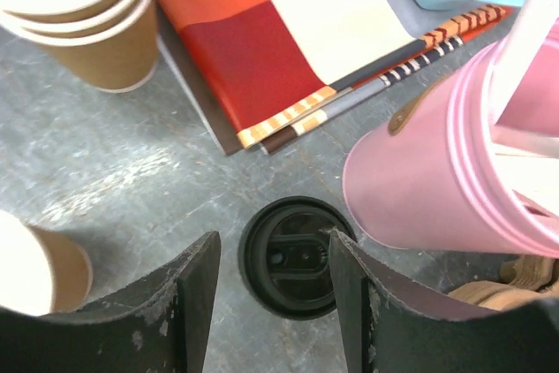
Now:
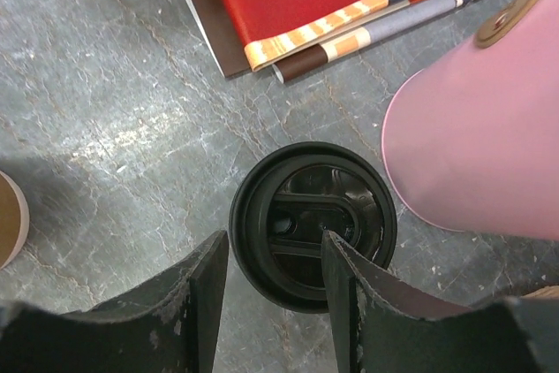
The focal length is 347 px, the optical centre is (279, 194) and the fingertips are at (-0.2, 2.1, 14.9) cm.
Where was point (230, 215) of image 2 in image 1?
[238, 254]
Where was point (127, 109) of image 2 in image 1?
[157, 184]
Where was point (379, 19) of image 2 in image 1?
[331, 102]
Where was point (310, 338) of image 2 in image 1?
[305, 341]
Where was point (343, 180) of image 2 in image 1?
[316, 222]
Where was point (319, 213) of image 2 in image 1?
[302, 247]
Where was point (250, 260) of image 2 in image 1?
[257, 286]
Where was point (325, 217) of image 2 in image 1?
[306, 250]
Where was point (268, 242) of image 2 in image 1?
[268, 271]
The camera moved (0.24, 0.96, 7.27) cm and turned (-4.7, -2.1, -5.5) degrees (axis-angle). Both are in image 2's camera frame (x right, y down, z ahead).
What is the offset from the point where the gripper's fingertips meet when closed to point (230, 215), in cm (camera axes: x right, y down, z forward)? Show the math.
Match in image 1: (238, 254)
Lens distortion: small
Without the rotation = (238, 254) rotated by (4.7, 2.1, 5.5) degrees = (247, 221)
Disparity in x = 247 - 230 = 17 px
Pixels from centre = 247 - 279 = -32 px
Depth = (focal length * move right - pixels from centre * move ahead) / disparity = (347 * 0.24 - (-32) * 7.27) / 17 = (83.28 - (-232.64)) / 17 = 315.92 / 17 = 18.6 cm
Right of the camera = (x - centre x) * depth / focal length = (230 - 279) * 18.6 / 347 = -2.6 cm
Down from the camera = (y - centre y) * depth / focal length = (215 - 194) * 18.6 / 347 = 1.1 cm
From the fingertips = (right, down, depth) - fingertips = (-2.6, 1.1, 18.6) - (-0.2, 2.1, 14.9) = (-2.4, -1.0, 3.7) cm
Is that point where the fingertips would close? no
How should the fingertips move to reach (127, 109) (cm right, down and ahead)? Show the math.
Match in image 1: (157, 184)
Lens distortion: small
Without the rotation = (157, 184) rotated by (4.7, 2.1, 5.5) degrees = (173, 145)
Disparity in x = 173 - 127 = 46 px
Pixels from centre = 173 - 279 = -106 px
Depth = (focal length * move right - pixels from centre * move ahead) / disparity = (347 * 0.24 - (-106) * 7.27) / 46 = (83.28 - (-770.62)) / 46 = 853.9 / 46 = 18.6 cm
Right of the camera = (x - centre x) * depth / focal length = (127 - 279) * 18.6 / 347 = -8.1 cm
Down from the camera = (y - centre y) * depth / focal length = (109 - 194) * 18.6 / 347 = -4.6 cm
From the fingertips = (right, down, depth) - fingertips = (-8.1, -4.6, 18.6) - (-0.2, 2.1, 14.9) = (-7.9, -6.7, 3.7) cm
Is that point where the fingertips would close? no
